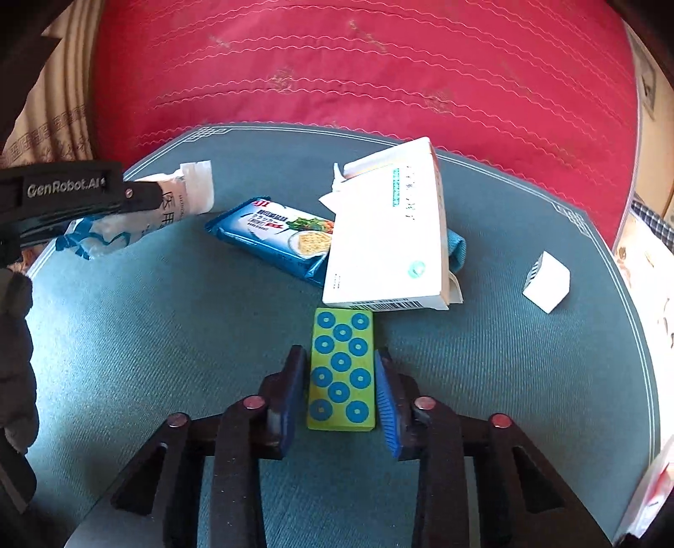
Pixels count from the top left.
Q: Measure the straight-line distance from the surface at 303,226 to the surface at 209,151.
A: ~26.5 centimetres
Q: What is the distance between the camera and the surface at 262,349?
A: Somewhere near 13.1 centimetres.
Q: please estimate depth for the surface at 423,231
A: It's about 11.5 centimetres away.
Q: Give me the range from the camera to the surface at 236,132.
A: Roughly 35.7 centimetres from the viewpoint.
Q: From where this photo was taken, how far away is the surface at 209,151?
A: Roughly 30.4 centimetres.
